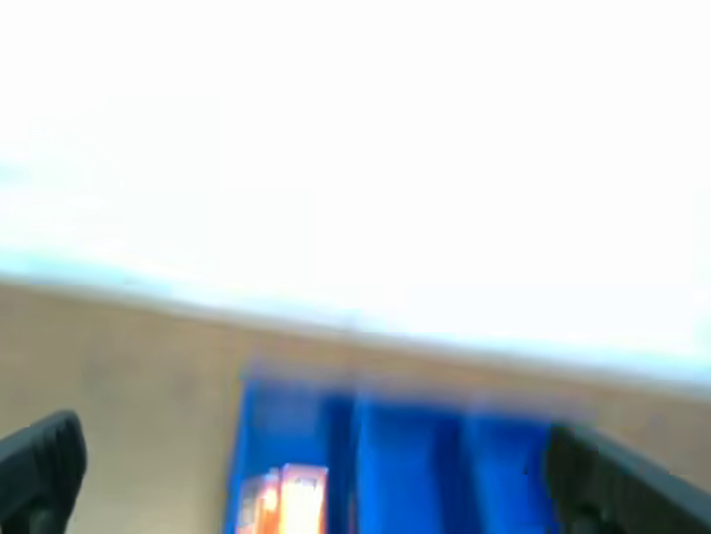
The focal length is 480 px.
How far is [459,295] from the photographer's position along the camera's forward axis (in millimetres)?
534

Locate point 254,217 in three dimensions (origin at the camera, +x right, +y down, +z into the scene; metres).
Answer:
(-0.097, -0.047, 0.448)

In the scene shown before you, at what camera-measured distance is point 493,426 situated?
479 millimetres

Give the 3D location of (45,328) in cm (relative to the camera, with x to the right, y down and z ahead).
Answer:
(-31.8, 6.3, 45.9)

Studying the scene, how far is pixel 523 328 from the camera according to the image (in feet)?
1.888

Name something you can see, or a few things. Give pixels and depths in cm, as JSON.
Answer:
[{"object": "orange candy", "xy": [283, 497], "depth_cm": 39.8}, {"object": "tray", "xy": [411, 454], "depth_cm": 48.9}]

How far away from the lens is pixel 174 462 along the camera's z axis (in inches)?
16.33

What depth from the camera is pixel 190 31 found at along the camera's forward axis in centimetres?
34.2

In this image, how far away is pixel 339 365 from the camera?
0.554 m

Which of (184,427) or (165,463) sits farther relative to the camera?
(184,427)

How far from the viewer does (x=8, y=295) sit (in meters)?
0.470

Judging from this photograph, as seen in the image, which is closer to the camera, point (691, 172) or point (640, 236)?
point (691, 172)

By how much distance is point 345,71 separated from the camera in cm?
37.4

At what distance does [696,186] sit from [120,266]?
55.3cm

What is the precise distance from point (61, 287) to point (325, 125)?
346 mm

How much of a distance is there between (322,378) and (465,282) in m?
0.187

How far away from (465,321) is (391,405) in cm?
15.9

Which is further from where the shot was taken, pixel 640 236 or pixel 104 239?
pixel 640 236
